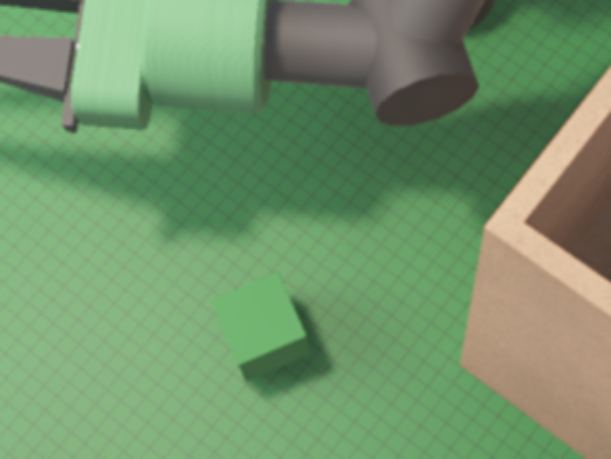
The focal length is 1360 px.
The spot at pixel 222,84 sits 64.3 centimeters from the camera.
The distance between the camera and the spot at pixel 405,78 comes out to 63.2 centimeters.
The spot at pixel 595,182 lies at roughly 64.6 centimeters from the camera.
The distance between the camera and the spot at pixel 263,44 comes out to 64.6 centimeters.
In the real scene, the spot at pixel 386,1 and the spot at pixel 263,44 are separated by 6.2 centimeters, point to point.
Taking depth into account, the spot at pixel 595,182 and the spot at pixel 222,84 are 18.3 centimeters apart.
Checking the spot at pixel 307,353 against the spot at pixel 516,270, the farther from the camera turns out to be the spot at pixel 307,353.
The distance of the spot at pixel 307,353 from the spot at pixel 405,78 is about 17.8 centimeters.
